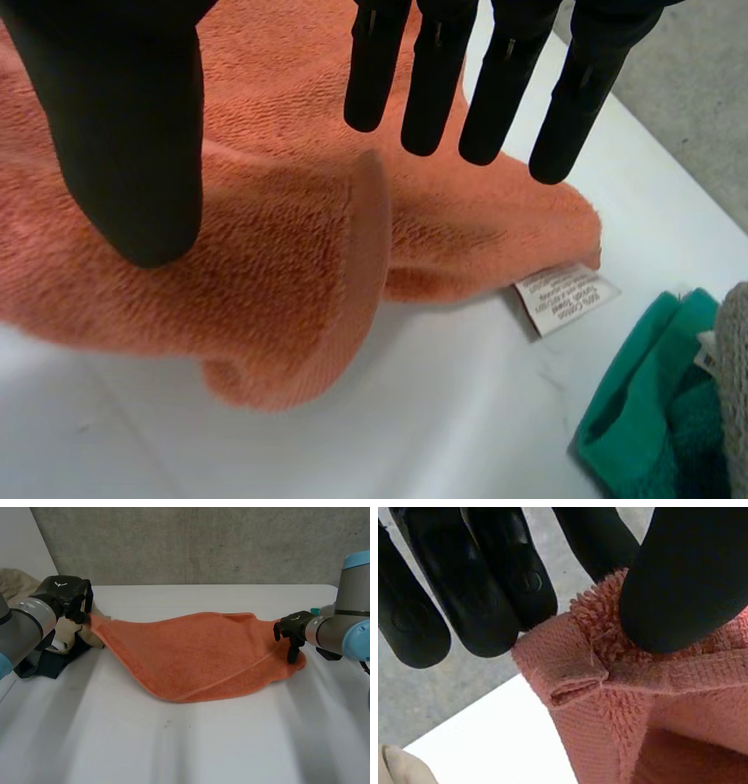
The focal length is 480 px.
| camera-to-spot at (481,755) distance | 53.9 cm. |
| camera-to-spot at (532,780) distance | 46.2 cm. |
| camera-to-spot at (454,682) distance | 63.7 cm. |
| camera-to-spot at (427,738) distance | 62.2 cm. |
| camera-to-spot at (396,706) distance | 61.6 cm. |
